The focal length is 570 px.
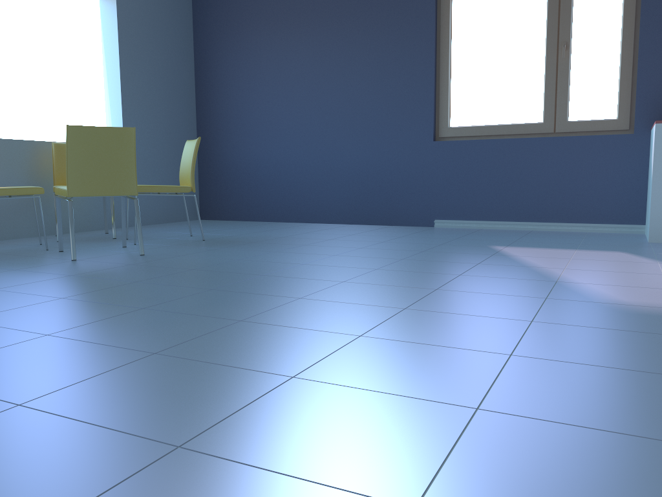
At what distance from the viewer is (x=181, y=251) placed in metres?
3.36

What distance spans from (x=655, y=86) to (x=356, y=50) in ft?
7.66

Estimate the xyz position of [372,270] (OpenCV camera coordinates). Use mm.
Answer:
(187, 99, 2614)

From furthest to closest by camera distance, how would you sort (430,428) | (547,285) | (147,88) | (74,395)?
1. (147,88)
2. (547,285)
3. (74,395)
4. (430,428)

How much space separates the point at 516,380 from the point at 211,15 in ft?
17.5

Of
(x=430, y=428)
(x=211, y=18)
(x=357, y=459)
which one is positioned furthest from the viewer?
(x=211, y=18)

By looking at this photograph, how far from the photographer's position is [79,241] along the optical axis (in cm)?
397

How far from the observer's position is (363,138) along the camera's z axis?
16.5 feet

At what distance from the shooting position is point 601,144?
4.19m

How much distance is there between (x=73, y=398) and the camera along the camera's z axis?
111cm

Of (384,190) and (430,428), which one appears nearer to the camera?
(430,428)

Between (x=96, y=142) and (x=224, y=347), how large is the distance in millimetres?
2006

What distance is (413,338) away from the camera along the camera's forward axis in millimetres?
1503

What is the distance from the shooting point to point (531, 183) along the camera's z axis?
4439 mm

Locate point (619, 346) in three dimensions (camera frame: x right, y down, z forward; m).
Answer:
(0.71, 0.24, 1.41)

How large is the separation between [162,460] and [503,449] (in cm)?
52

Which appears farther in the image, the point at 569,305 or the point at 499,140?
the point at 499,140

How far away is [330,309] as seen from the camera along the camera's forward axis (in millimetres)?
1846

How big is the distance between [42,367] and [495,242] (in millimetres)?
2915

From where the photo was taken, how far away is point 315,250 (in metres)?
3.33

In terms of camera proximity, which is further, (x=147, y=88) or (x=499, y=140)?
(x=147, y=88)

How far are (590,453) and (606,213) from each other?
12.4ft

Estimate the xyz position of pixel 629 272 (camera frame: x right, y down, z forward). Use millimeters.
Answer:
(1297, 105, 2487)
